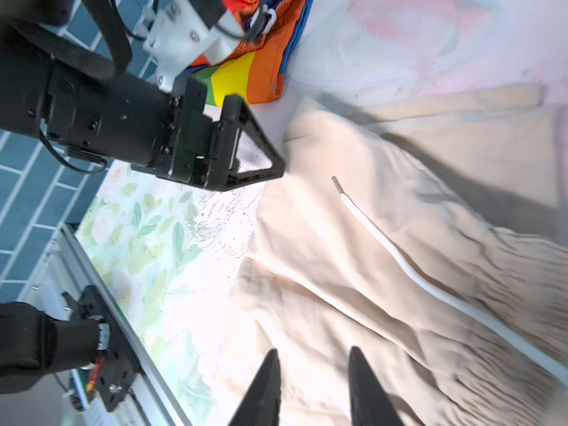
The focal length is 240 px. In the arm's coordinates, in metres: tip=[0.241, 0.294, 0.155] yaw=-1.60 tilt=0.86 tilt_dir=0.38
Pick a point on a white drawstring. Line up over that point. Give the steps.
White drawstring: pixel (389, 250)
Where the gripper would land: (363, 327)
Gap right in the image ≈ 0.025 m
Gap up in the image ≈ 0.053 m
Image right, in the arm's axes = (cos(yaw), sin(yaw)) = (cos(-1.60), sin(-1.60)) = (-0.029, -1.000)
Image up, in the arm's axes = (-sin(yaw), cos(yaw)) = (1.000, -0.029)
Move = gap right · image right + gap up · image up = 0.025 · (-0.029, -1.000) + 0.053 · (1.000, -0.029) = (0.052, -0.027) m
New position = tip + move = (0.241, 0.294) + (0.052, -0.027) = (0.293, 0.267) m
Distance to move = √(0.052² + (-0.027)²) = 0.059 m
Lined up already (within 0.02 m)? 0.059 ≥ 0.02, so no
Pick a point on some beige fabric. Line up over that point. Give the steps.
Beige fabric: pixel (370, 295)
Where the gripper would land: (363, 327)
Gap right in the image ≈ 0.007 m
Gap up in the image ≈ 0.022 m
Image right, in the arm's axes = (cos(yaw), sin(yaw)) = (cos(-1.60), sin(-1.60)) = (-0.029, -1.000)
Image up, in the arm's axes = (-sin(yaw), cos(yaw)) = (1.000, -0.029)
Move = gap right · image right + gap up · image up = 0.007 · (-0.029, -1.000) + 0.022 · (1.000, -0.029) = (0.022, -0.008) m
New position = tip + move = (0.241, 0.294) + (0.022, -0.008) = (0.263, 0.286) m
Distance to move = √(0.022² + (-0.008)²) = 0.023 m
Lined up already (within 0.02 m)? 0.023 ≥ 0.02, so no
